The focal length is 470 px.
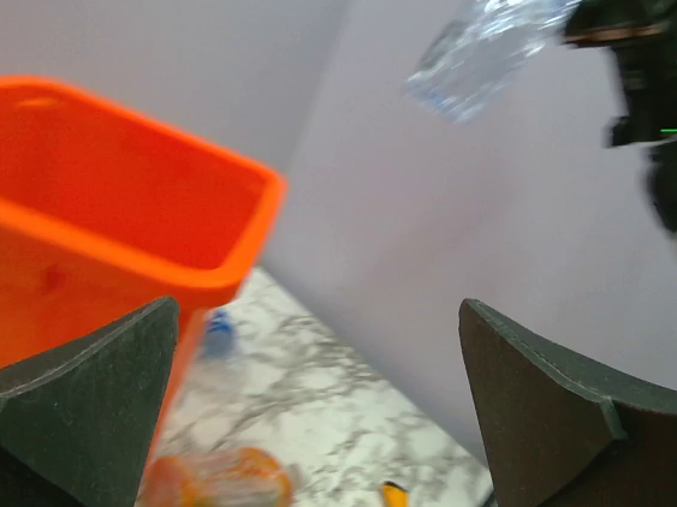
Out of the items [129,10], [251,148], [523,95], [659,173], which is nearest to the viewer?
[659,173]

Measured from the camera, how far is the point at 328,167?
3.410 feet

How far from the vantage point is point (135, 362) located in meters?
0.12

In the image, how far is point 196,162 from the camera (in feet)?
1.77

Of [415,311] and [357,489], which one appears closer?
[357,489]

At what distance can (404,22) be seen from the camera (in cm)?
89.6

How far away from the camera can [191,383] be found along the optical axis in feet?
2.40

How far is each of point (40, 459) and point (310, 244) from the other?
1010 mm

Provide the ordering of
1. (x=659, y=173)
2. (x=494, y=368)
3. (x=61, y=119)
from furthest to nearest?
(x=61, y=119), (x=659, y=173), (x=494, y=368)

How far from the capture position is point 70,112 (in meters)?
0.52

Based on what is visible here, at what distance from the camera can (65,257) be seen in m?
0.28

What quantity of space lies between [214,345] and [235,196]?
0.33 meters

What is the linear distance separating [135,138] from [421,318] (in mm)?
620

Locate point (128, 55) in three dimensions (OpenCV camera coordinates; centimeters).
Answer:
(-31.9, -30.0, 70.7)

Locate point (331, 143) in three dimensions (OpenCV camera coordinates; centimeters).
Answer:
(-1.6, -24.0, 102.9)

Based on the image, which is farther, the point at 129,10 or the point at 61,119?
the point at 129,10

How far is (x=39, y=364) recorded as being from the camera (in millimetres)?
92

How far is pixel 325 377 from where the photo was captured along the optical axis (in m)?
0.87

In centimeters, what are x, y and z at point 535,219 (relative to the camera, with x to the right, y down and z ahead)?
(33.0, -5.8, 78.6)

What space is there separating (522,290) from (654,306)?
0.19 metres

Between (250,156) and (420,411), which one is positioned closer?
(420,411)

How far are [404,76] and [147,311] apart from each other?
87.6 centimetres

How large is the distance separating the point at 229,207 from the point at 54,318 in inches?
10.69
